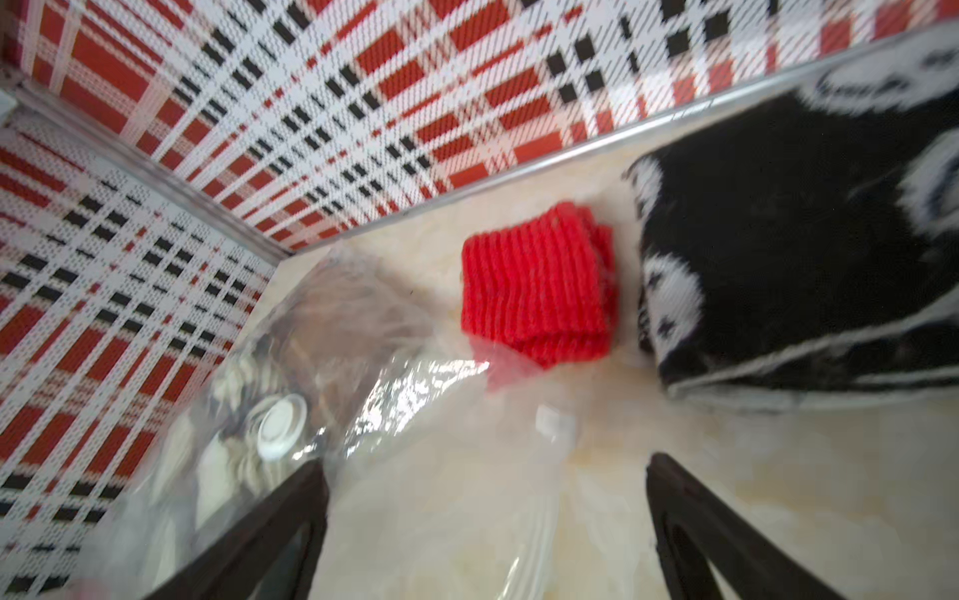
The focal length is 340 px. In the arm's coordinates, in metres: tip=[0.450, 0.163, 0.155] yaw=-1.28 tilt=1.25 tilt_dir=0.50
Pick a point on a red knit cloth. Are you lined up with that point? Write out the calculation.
Red knit cloth: pixel (541, 298)
Spot straight below the gripper: (616, 550)
Offset right in the picture ≈ -0.006 m
Offset up in the picture ≈ 0.136 m
Picture right, in the arm's axes = (cos(yaw), sin(yaw)) = (cos(-1.28), sin(-1.28)) = (0.287, -0.958)
Picture up, in the arm's axes = (-sin(yaw), cos(yaw)) = (0.958, 0.287)
Move = offset right × picture right + offset up × picture up = -0.006 × (0.287, -0.958) + 0.136 × (0.958, 0.287) = (0.129, 0.045) m
New position = tip + move = (0.450, 0.163) + (0.129, 0.045) = (0.579, 0.208) m
Distance to move = √(0.129² + 0.045²) = 0.137 m
Lined up (within 0.02 m)? 0.137 ≥ 0.02, so no
